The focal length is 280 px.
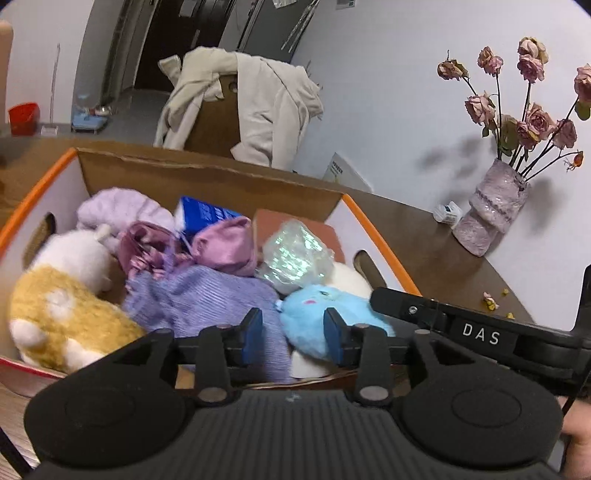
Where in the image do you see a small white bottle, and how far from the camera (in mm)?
[447,212], 652 mm

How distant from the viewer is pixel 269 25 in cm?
205.3

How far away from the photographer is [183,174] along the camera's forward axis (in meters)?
0.268

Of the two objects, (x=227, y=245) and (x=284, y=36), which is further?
(x=284, y=36)

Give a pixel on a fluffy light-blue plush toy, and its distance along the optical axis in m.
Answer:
(304,322), 0.162 m

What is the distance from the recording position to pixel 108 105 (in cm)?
249.8

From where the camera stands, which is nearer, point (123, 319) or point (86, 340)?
point (86, 340)

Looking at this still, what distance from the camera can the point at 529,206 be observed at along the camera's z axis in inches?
20.63

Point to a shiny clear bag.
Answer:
(296, 254)

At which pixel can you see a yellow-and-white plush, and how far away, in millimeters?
(63, 314), 107 millimeters

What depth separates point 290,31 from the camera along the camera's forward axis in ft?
7.020

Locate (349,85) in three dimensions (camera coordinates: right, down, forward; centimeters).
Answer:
(32.0, -93.9, 138.9)

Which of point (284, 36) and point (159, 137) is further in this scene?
point (284, 36)

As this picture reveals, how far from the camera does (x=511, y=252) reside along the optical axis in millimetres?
571

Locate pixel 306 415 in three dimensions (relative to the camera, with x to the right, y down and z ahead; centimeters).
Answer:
(0.3, 3.7, 5.2)

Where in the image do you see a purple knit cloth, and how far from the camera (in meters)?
(207, 295), 0.173 meters

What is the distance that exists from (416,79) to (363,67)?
479 millimetres

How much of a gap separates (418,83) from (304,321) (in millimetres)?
1151

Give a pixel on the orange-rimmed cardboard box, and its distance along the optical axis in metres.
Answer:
(373, 228), 0.293 metres

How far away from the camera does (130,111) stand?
256.0 cm

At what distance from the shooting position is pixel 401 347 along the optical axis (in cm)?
9.1

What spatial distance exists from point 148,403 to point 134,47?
4512 mm

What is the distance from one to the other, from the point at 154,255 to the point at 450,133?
95.7cm
